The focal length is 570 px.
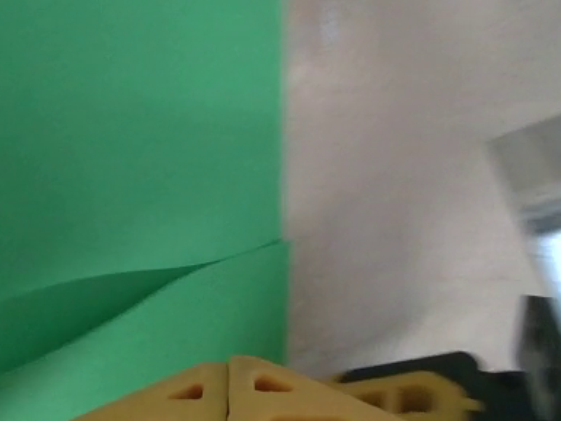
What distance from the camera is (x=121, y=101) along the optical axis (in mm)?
108

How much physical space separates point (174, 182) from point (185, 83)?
0.071 feet

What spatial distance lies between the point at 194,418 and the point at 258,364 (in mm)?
18

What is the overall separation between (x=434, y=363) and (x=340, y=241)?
4.2cm

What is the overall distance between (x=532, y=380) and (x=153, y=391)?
0.109 m

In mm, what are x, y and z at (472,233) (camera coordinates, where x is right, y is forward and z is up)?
(79, 245, -9)

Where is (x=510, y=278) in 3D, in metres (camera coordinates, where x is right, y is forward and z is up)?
(0.110, 0.289, -0.033)

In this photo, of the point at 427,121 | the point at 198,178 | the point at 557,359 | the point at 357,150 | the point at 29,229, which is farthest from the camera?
the point at 427,121

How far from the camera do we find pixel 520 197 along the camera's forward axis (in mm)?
107

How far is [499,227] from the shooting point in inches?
10.39

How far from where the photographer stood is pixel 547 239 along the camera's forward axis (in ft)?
0.342

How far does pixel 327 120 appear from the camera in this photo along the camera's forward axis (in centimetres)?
15.6

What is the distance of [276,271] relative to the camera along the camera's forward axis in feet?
0.507

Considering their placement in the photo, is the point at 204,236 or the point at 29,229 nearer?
the point at 29,229

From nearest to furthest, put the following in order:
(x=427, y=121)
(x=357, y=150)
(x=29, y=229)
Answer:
(x=29, y=229) < (x=357, y=150) < (x=427, y=121)

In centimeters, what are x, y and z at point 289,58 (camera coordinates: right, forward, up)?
(0.2, 14.0, 3.8)

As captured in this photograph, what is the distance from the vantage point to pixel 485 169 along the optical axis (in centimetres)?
23.9

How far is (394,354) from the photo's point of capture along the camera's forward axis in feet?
0.712

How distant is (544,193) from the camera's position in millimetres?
104

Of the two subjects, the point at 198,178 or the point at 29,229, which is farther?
the point at 198,178

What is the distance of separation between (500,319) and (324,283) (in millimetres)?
153

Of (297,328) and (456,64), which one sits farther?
(456,64)

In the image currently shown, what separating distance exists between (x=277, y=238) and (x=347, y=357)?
0.205 ft
